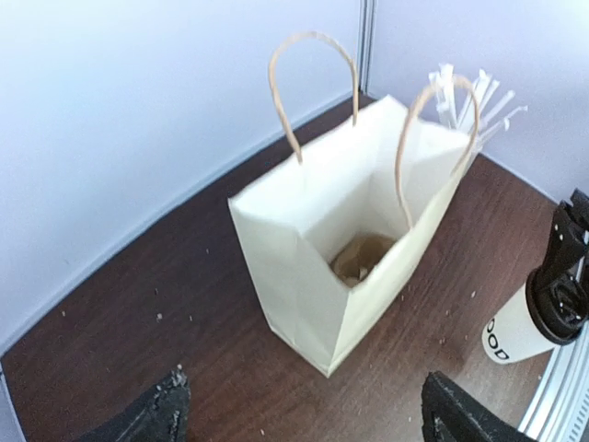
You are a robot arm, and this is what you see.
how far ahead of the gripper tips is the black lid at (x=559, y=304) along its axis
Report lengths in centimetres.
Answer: The black lid at (x=559, y=304) is 11.1 centimetres ahead.
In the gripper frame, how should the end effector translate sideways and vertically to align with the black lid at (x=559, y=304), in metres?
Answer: Move the gripper 0.243 metres to the right and 0.068 metres down.
